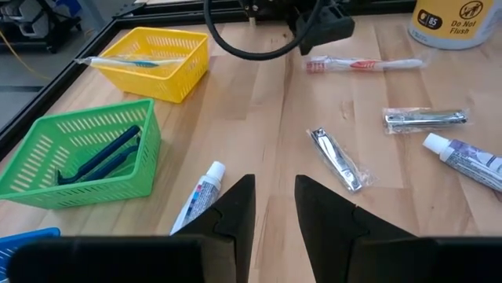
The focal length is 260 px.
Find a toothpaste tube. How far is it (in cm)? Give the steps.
Position in the image: (476, 163)
Endpoints: (460, 171), (472, 146)
Apparent span = √((472 - 460)² + (171 - 146)²) = 28 px
Actual span ≈ 2.6 cm
Depth = focal length · actual span / apparent span = 260 · 2.6 / 28 = 24.1 cm
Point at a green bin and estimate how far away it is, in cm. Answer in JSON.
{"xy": [68, 136], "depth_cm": 33.0}
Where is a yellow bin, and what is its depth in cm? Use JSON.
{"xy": [165, 82], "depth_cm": 33.9}
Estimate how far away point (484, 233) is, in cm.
21.6
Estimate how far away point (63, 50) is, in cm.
247.0
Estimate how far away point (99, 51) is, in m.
0.511
